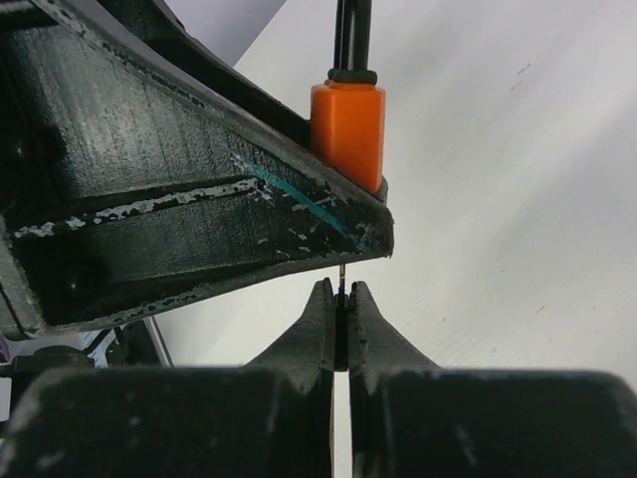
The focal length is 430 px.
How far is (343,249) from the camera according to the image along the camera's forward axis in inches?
4.29

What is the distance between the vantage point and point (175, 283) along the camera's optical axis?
107 millimetres

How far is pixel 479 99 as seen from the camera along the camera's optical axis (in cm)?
36.5

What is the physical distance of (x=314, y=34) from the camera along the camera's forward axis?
50.5 centimetres

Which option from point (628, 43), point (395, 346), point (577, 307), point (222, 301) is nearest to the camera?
point (395, 346)

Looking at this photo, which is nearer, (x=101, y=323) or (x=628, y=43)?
(x=101, y=323)

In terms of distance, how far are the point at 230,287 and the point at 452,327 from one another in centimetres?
26.0

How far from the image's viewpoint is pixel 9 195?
8.9cm

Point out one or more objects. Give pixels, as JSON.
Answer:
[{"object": "key", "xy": [339, 275]}]

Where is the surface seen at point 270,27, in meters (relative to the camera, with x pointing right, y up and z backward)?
(-0.061, 0.272, -0.557)

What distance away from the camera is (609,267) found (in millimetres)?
277

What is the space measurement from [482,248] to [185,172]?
28.1cm

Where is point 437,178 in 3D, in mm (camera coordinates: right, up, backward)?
(104, 52, -368)

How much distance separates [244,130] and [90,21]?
0.034 meters

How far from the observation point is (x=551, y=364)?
28.2 centimetres

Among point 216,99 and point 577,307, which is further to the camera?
point 577,307

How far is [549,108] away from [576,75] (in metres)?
0.032

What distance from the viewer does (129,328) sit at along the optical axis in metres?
0.540
